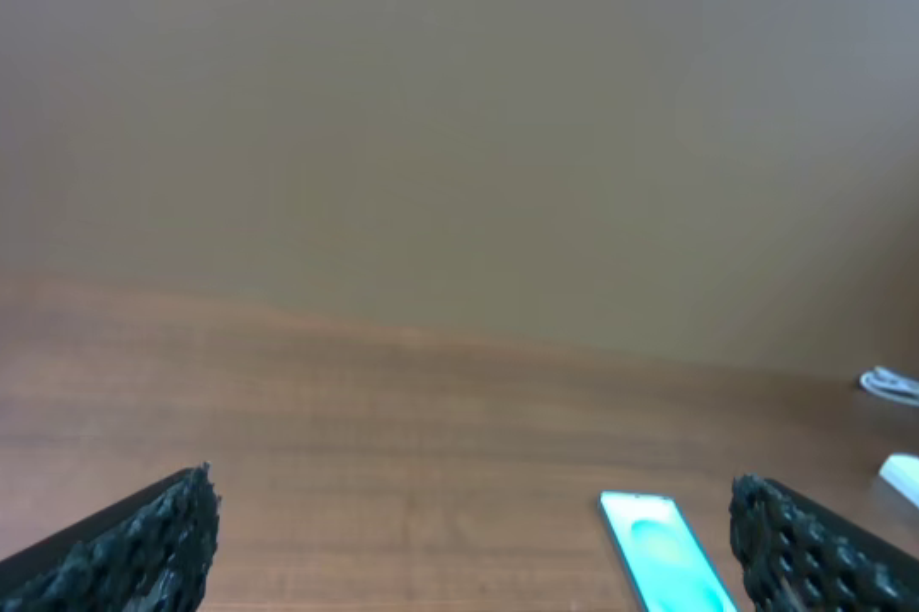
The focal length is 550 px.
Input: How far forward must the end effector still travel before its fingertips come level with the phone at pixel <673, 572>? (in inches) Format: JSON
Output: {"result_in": 7.7}
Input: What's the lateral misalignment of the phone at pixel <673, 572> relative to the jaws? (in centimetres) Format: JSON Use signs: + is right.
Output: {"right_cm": 13.3}
